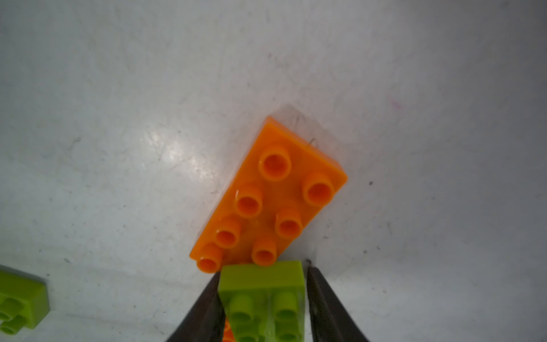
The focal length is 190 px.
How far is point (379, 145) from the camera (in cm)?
6.7
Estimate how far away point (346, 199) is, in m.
0.08
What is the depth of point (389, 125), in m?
0.06
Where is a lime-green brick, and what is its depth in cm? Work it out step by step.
Location: (261, 293)
Endpoints: (221, 301), (304, 301)
Size in pixels = 304 − 221 = 83 px
Physical size ≈ 3.3 cm
Depth = focal length × physical size ÷ size in pixels = 190 × 3.3 ÷ 83 = 7.6 cm
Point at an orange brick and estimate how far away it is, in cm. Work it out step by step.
Location: (287, 181)
Endpoints: (228, 188), (298, 235)
Size in pixels = √((298 − 228)² + (235 − 188)²) = 84 px
Physical size ≈ 2.9 cm
Depth = focal length × physical size ÷ size in pixels = 190 × 2.9 ÷ 84 = 6.6 cm
